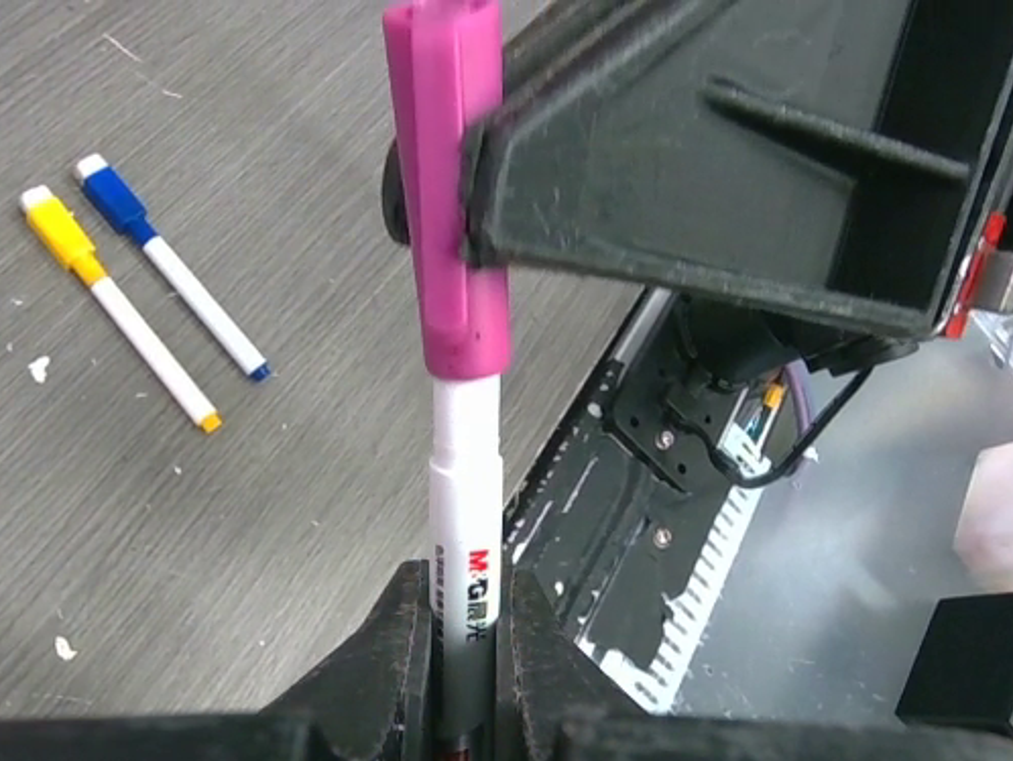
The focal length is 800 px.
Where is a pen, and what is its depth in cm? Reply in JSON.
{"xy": [51, 218], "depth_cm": 30.5}
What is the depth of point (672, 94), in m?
0.094
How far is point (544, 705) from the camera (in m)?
0.084
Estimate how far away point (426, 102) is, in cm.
8.4
